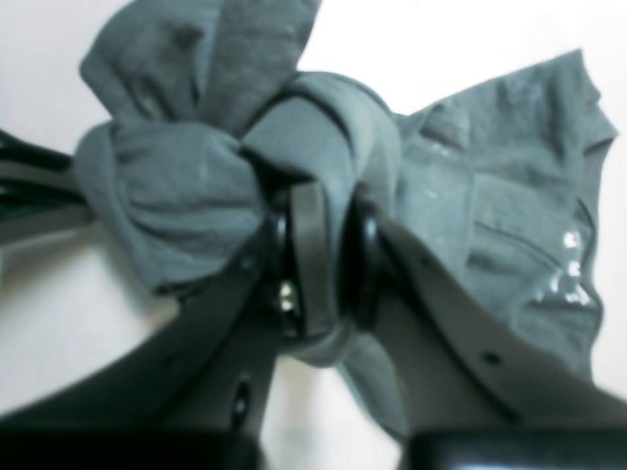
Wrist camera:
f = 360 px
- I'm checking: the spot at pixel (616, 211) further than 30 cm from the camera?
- no
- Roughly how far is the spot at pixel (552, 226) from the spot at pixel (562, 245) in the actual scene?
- 1.1 cm
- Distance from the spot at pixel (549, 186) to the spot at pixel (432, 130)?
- 6.5 cm
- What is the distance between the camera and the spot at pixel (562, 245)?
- 17.0 cm
